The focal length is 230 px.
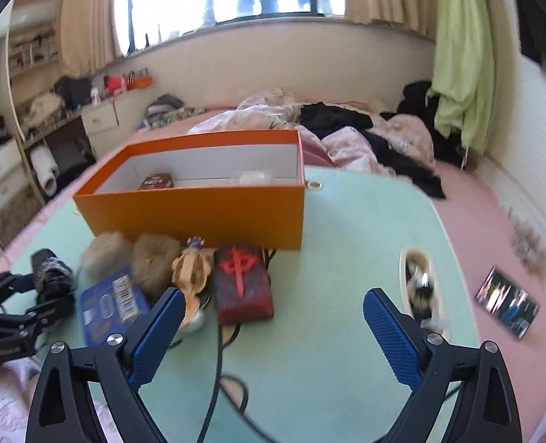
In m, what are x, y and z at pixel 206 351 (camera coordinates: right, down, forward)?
(-0.046, 0.090, 0.139)

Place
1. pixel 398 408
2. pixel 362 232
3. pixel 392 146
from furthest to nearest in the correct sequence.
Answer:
pixel 392 146 → pixel 362 232 → pixel 398 408

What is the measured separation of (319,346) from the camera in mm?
140

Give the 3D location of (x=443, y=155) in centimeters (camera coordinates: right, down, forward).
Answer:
(71.7, -28.4, 75.2)

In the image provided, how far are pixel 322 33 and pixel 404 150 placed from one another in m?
0.811

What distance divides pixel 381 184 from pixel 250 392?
27.6 centimetres

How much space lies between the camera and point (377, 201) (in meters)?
0.254

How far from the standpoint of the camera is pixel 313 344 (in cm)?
14.2

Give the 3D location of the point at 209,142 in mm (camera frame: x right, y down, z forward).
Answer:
(-78, -98, 268)

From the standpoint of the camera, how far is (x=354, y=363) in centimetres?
12.8

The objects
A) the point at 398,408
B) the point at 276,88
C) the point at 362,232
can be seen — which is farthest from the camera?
the point at 276,88

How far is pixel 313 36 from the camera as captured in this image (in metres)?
0.896

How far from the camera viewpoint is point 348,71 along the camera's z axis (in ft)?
3.205

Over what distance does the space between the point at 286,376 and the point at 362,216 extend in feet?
0.579

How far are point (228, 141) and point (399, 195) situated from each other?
0.223 meters

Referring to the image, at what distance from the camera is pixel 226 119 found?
0.539m

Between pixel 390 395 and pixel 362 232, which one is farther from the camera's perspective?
pixel 362 232

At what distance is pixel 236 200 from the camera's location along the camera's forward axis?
174 mm

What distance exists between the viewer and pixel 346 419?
0.096 m

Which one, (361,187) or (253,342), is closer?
(253,342)

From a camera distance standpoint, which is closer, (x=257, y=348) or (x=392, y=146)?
(x=257, y=348)

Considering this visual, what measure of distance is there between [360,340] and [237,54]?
138.2 cm

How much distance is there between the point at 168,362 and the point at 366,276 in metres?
0.170
